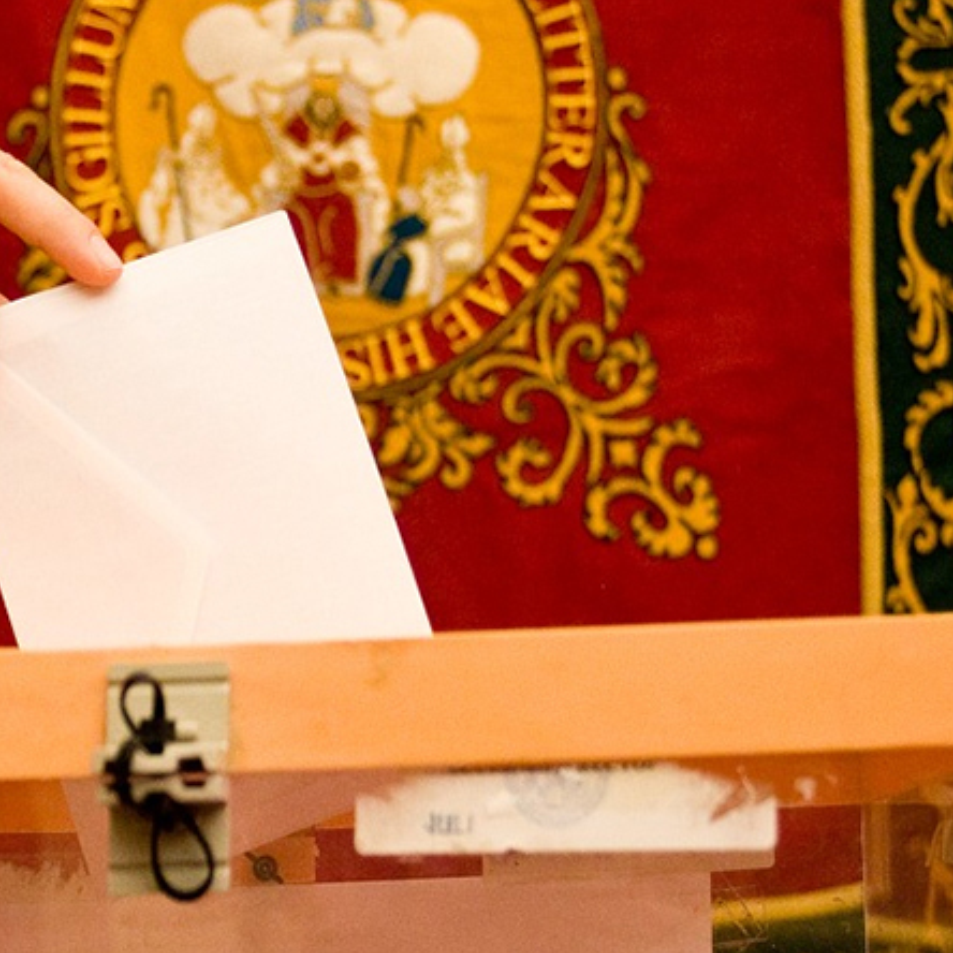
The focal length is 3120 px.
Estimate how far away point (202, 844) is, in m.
0.757
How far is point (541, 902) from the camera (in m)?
0.868
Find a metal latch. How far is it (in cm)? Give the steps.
Pixel: (166, 778)
Endpoints: (166, 664), (166, 893)
Span in pixels = 893 - 664 = 229 px
Physical span: about 5.5 cm
Distance = focal length * physical span / span in pixels = 3120 * 5.5 / 229 = 74.9 cm
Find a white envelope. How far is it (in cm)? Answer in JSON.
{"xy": [185, 462], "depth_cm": 87.3}
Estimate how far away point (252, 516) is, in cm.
86.9
